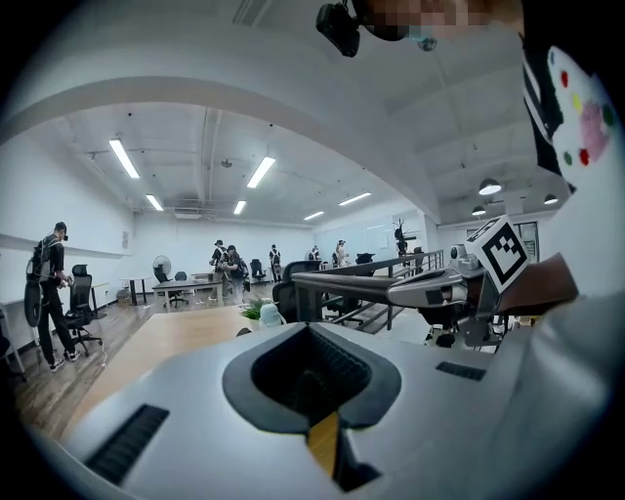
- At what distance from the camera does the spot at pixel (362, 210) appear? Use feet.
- about 18.6 feet
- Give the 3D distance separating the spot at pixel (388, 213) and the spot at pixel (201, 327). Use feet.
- about 20.1 feet
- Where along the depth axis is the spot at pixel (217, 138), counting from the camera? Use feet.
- about 7.2 feet
